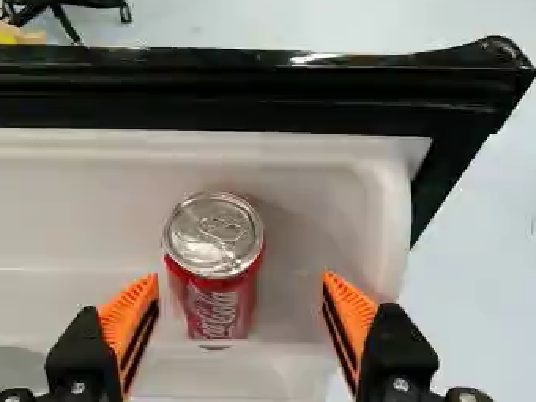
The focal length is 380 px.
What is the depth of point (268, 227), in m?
0.240
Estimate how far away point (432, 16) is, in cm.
199.2
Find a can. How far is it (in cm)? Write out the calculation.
Pixel: (213, 234)
Endpoints: (167, 266), (259, 266)
Size in pixels = 259 - 167 = 92 px
Real size ~ 4.6 cm
Distance from the camera = focal length * real size / size in pixels = 380 * 4.6 / 92 = 19.0 cm
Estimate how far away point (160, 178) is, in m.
0.208
